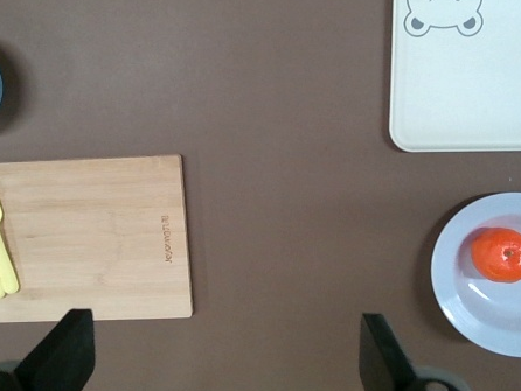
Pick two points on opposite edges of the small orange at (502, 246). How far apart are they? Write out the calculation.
Physical size ~ 7.3 cm
Edge pixels: (502, 228), (502, 281)
Size in the image = 281 - 228 = 53 px
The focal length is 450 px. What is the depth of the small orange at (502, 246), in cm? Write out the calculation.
Distance = focal length * physical size / size in the image = 450 * 7.3 / 53 = 62.0 cm
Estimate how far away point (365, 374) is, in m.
0.141
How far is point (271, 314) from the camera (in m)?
0.669
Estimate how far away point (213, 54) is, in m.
0.611
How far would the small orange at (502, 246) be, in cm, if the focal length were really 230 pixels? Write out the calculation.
Distance = focal length * physical size / size in the image = 230 * 7.3 / 53 = 31.7 cm
